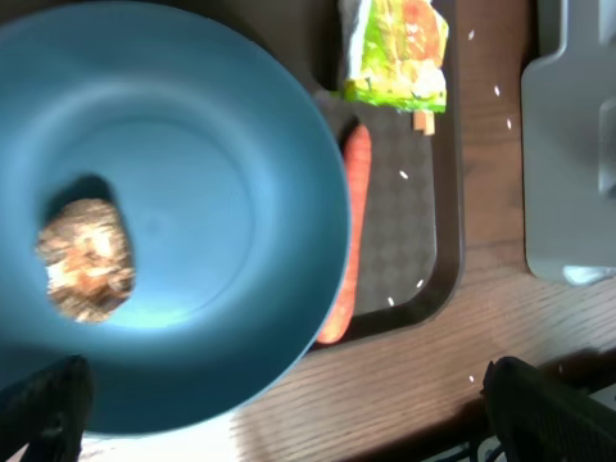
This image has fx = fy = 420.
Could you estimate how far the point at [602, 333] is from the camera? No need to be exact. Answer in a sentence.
The depth of the point at [602, 333] is 39 cm.
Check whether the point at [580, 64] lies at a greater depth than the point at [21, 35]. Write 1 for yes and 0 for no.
1
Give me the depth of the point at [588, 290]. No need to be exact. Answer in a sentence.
Relative to the camera, the point at [588, 290] sits at a depth of 38 cm.
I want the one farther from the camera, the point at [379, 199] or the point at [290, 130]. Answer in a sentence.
For the point at [379, 199] versus the point at [290, 130], the deeper object is the point at [379, 199].
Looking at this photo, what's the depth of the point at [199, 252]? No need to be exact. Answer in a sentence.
The point at [199, 252] appears at a camera distance of 24 cm.
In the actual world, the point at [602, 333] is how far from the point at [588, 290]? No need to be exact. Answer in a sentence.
The segment joining the point at [602, 333] and the point at [588, 290] has a length of 5 cm.
